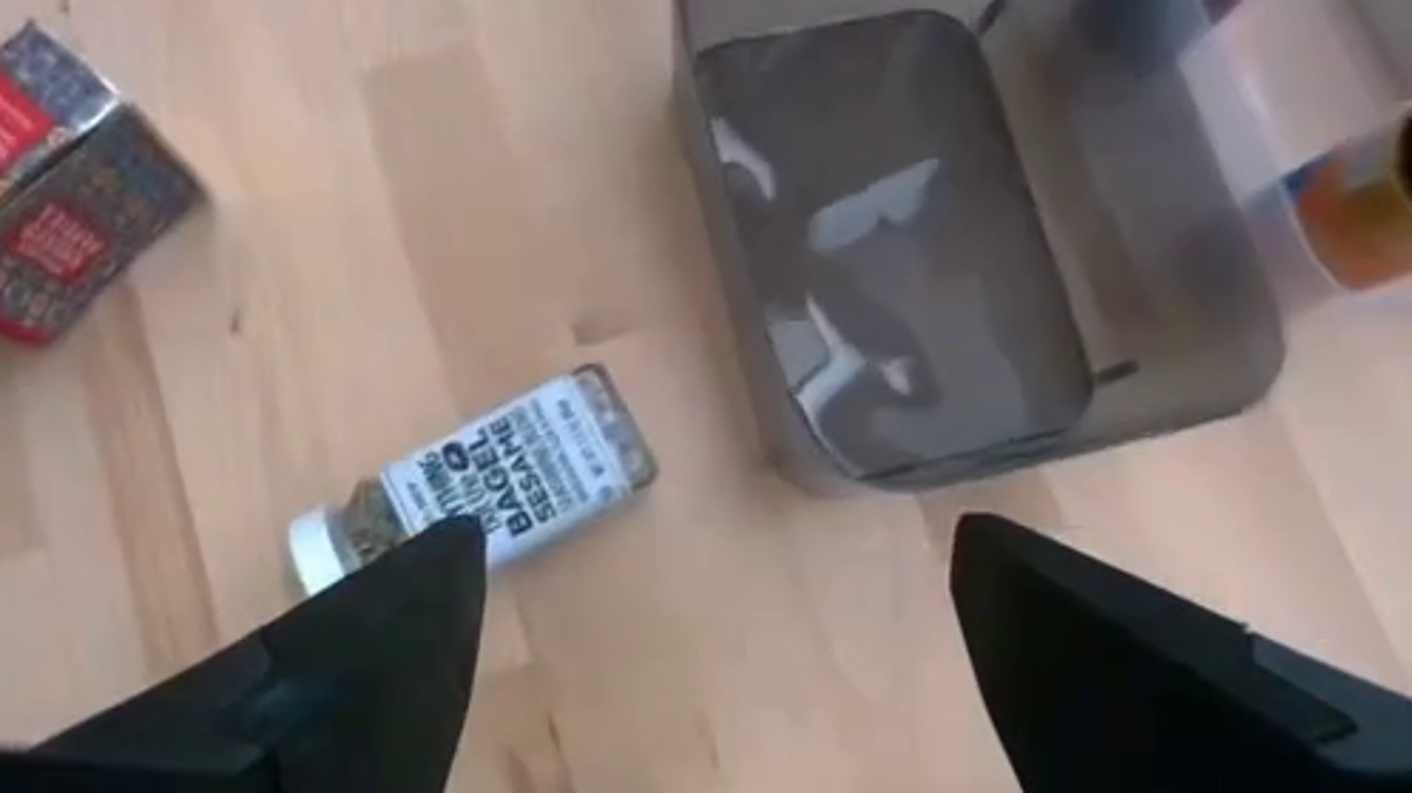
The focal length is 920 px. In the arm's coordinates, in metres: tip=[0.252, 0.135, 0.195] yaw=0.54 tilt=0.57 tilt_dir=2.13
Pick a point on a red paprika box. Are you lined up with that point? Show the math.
Red paprika box: at (21, 189)
Where the gripper would land: (684, 587)
Error right in the image ≈ -0.192 m
Error up in the image ≈ 0.110 m
Image right, in the arm's axes = (cos(yaw), sin(yaw)) = (cos(0.54), sin(0.54)) = (0.858, 0.514)
Image up, in the arm's axes = (-sin(yaw), cos(yaw)) = (-0.514, 0.858)
Move = error right * image right + error up * image up = -0.192 * (0.858, 0.514) + 0.110 * (-0.514, 0.858) = (-0.221, -0.004) m
New position = tip + move = (0.252, 0.135) + (-0.221, -0.004) = (0.031, 0.131) m
Length of the move = sqrt((-0.221)^2 + (-0.004)^2) = 0.221 m
Lined up (within 0.02 m)? 0.221 >= 0.02, so no
